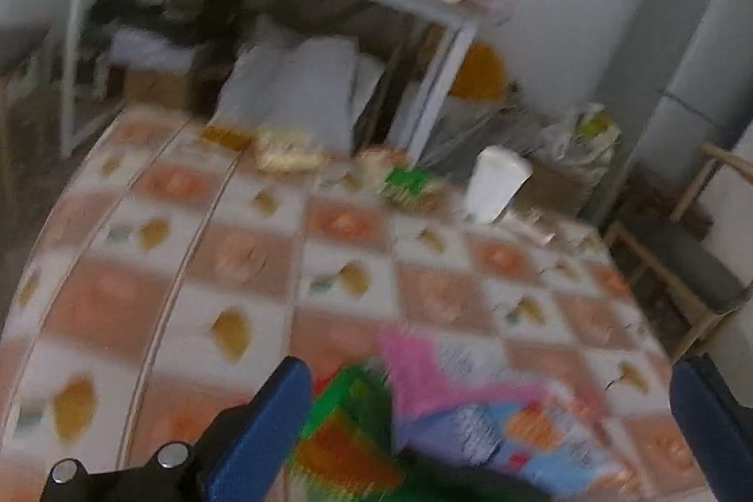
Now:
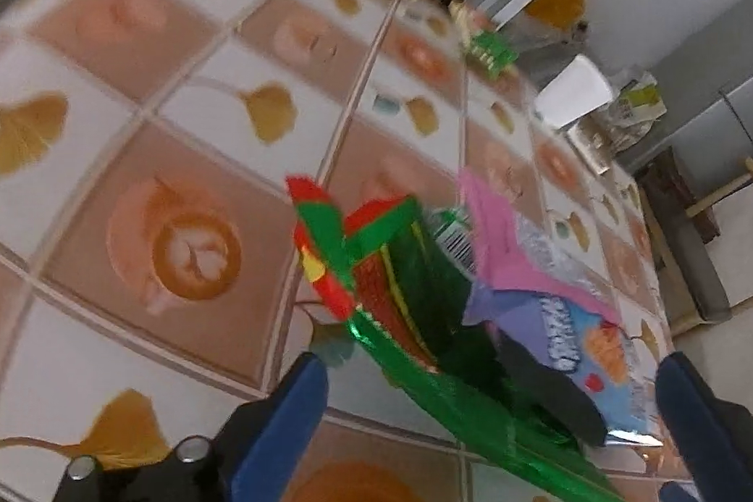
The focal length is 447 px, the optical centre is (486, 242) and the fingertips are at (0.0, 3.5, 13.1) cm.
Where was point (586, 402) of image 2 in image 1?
[512, 480]
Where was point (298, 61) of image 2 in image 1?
[240, 278]
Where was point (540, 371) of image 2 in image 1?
[459, 472]
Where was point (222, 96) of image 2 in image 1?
[192, 338]
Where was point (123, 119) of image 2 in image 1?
[133, 380]
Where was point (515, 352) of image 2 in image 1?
[436, 463]
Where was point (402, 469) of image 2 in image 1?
out of view
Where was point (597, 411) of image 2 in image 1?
[527, 483]
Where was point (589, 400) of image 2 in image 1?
[514, 478]
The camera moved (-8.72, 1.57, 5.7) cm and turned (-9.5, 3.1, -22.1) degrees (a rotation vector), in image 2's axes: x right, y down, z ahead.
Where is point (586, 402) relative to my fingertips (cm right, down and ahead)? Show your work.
Same point in image 1: (512, 480)
Lens distortion: too large to triangulate
Depth: about 19.3 cm
Right of the camera: about 4.6 cm
Down from the camera: about 7.4 cm
Offset = (right, down, depth) - fingertips = (4.6, 7.4, 19.3) - (0.0, 3.5, 13.1) = (4.6, 3.9, 6.2) cm
Between the fingers? no
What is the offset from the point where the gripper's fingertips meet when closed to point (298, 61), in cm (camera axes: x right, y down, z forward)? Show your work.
Same point in image 1: (240, 278)
Lens distortion: too large to triangulate
Depth: about 26.5 cm
Right of the camera: about -12.7 cm
Down from the camera: about -12.2 cm
Offset = (right, down, depth) - fingertips = (-12.7, -12.2, 26.5) - (0.0, 3.5, 13.1) = (-12.7, -15.7, 13.4) cm
Between the fingers? no
